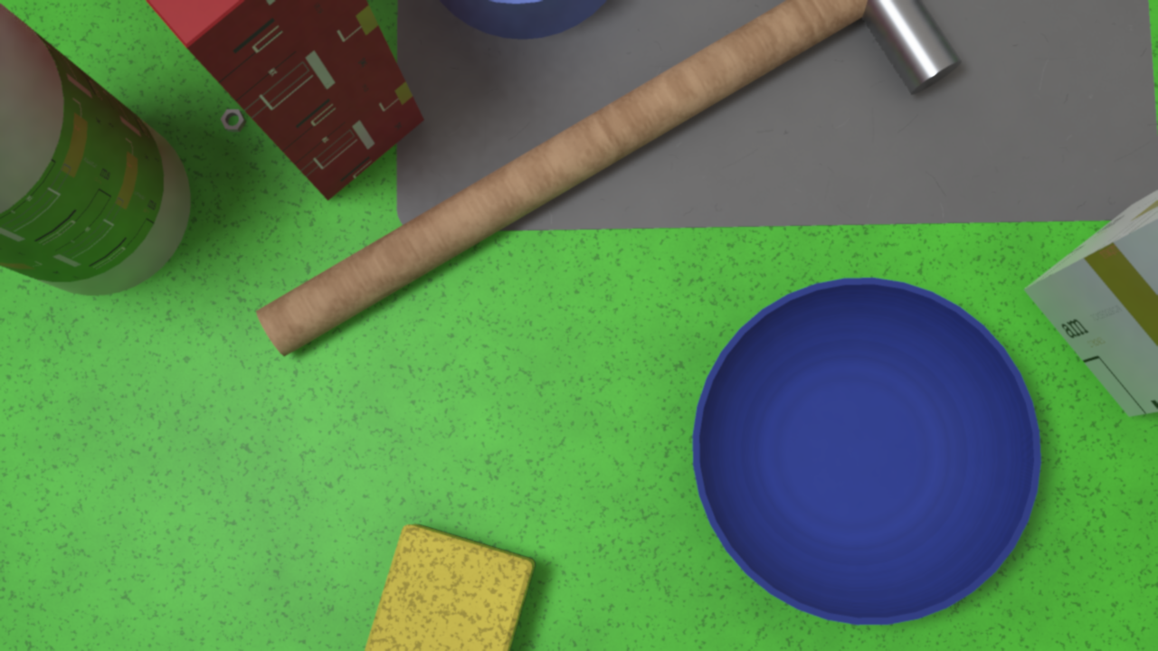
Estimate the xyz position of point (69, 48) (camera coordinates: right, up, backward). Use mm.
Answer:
(-245, 133, -674)

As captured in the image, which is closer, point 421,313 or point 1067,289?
point 1067,289

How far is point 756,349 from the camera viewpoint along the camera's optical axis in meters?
0.625

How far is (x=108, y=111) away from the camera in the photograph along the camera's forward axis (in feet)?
1.842

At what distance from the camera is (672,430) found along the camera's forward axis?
64.4 cm

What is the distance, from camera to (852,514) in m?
0.633

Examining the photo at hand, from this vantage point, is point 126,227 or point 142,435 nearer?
point 126,227

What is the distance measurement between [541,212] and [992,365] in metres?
0.215

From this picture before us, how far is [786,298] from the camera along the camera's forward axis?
2.000 feet

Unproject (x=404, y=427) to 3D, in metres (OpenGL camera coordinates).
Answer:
(-0.080, -0.047, -0.647)

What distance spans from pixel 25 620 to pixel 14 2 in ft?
0.966

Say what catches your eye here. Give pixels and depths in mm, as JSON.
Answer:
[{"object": "nut", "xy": [227, 117], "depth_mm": 665}]

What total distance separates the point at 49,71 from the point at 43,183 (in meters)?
0.040

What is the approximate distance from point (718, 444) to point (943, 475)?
104mm

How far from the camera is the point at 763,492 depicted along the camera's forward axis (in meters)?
0.633

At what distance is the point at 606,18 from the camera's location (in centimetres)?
66.9

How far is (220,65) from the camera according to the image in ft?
1.530
